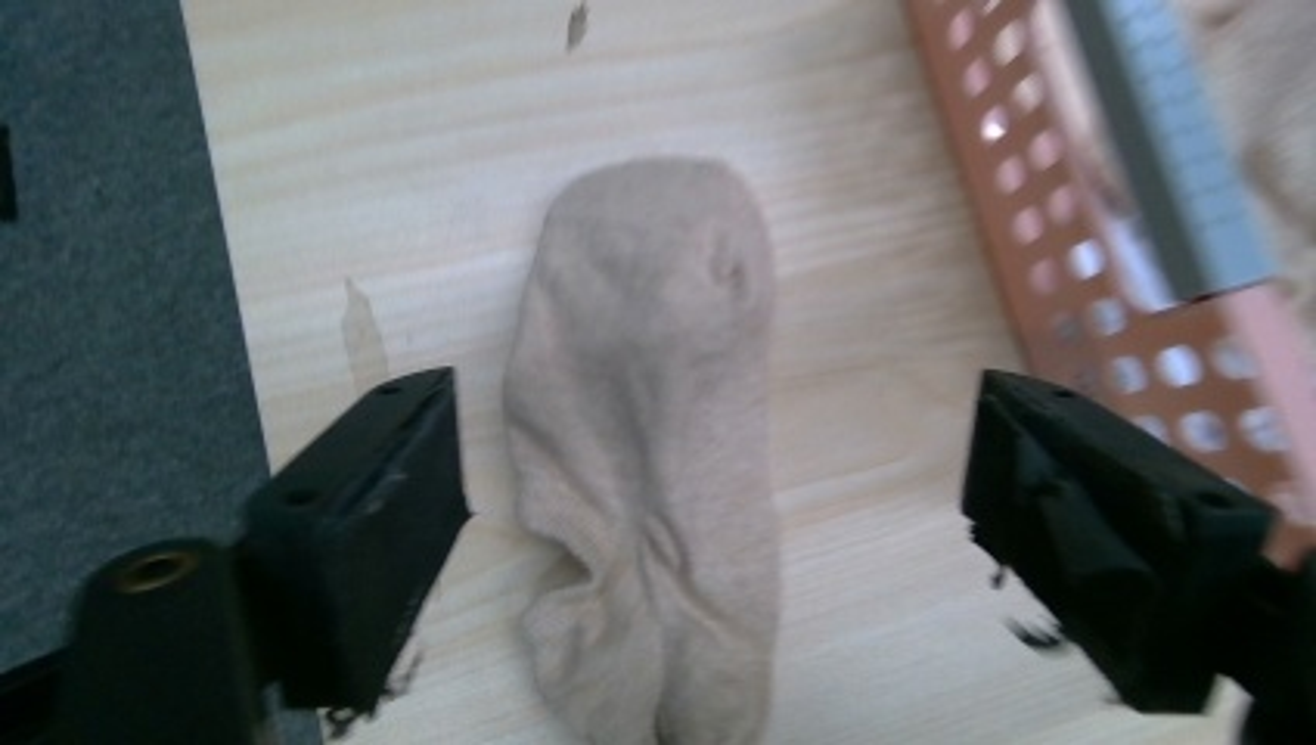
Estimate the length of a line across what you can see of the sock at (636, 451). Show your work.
Physical span ≈ 7.2 cm
Endpoints: (510, 453), (768, 450)
Apparent span = √((768 − 510)² + (453 − 450)²) = 258 px
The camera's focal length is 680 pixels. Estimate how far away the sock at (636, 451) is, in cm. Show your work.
Depth = focal length × physical span ÷ apparent span = 680 × 7.2 ÷ 258 = 19.0 cm
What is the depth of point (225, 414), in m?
0.784
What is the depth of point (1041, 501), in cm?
7.8
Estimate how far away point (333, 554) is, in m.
0.063
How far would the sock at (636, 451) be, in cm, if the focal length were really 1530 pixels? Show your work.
Depth = focal length × physical span ÷ apparent span = 1530 × 7.2 ÷ 258 = 42.7 cm
